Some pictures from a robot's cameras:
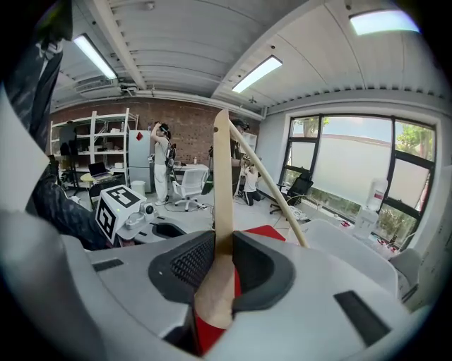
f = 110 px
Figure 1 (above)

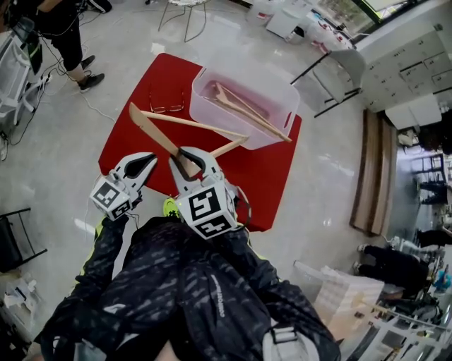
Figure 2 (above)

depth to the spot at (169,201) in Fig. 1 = 7.4 ft
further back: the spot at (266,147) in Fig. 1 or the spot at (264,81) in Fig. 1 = the spot at (266,147) in Fig. 1
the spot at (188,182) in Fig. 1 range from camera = 6.3 ft
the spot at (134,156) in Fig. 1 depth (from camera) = 6.8 ft
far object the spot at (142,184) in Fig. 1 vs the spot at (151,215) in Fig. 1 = the spot at (142,184) in Fig. 1
